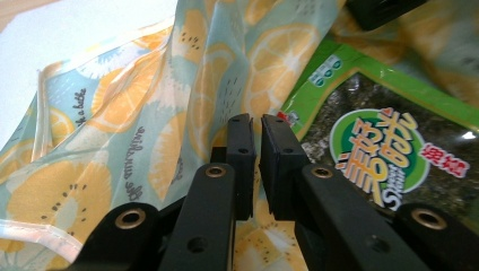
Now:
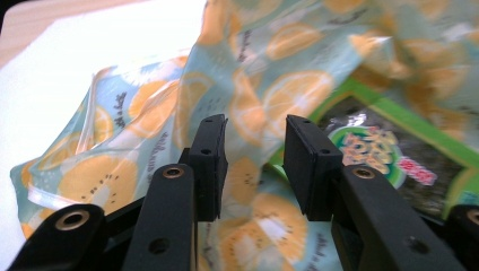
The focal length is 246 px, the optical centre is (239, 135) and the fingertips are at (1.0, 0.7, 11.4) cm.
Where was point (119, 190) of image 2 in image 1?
[89, 203]
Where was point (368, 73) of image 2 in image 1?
[377, 43]
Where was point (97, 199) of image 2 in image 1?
[63, 217]
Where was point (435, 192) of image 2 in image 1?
[468, 186]
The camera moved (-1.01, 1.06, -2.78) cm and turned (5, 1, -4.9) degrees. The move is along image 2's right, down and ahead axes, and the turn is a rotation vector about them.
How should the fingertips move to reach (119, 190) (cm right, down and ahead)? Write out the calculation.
In image 1: (89, 203)
Lens distortion: small
With the camera's turn undone = (89, 203) rotated by (-5, -1, 4.9) degrees = (73, 214)
Parallax in x = 73 − 119 = -46 px
Pixels from centre = 73 − 239 = -166 px
Depth = (focal length × move right − pixels from centre × move ahead) ÷ parallax = (246 × (-1.01) − (-166) × (-2.78)) ÷ (-46) = (-248.46 − 461.48) ÷ (-46) = -709.94 ÷ (-46) = 15.4 cm
Right of the camera = (x − centre x) × depth ÷ focal length = (119 − 239) × 15.4 ÷ 246 = -7.5 cm
Down from the camera = (y − centre y) × depth ÷ focal length = (190 − 135) × 15.4 ÷ 246 = 3.4 cm
From the fingertips = (right, down, depth) − fingertips = (-7.5, 3.4, 15.4) − (1.0, 0.7, 11.4) = (-8.5, 2.7, 4.0) cm
Between the fingers? no
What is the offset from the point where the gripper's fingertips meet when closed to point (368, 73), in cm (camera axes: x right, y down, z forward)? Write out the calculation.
In image 1: (377, 43)
Lens distortion: small
With the camera's turn undone = (377, 43) rotated by (-5, -1, 4.9) degrees = (374, 79)
Parallax in x = 374 − 368 = 6 px, too small to triangulate
Depth ≈ 19.3 cm
Right of the camera = (x − centre x) × depth ÷ focal length = (368 − 239) × 19.3 ÷ 246 = 10.1 cm
Down from the camera = (y − centre y) × depth ÷ focal length = (73 − 135) × 19.3 ÷ 246 = -4.9 cm
From the fingertips = (right, down, depth) − fingertips = (10.1, -4.9, 19.3) − (1.0, 0.7, 11.4) = (9.1, -5.6, 7.9) cm
Between the fingers? no
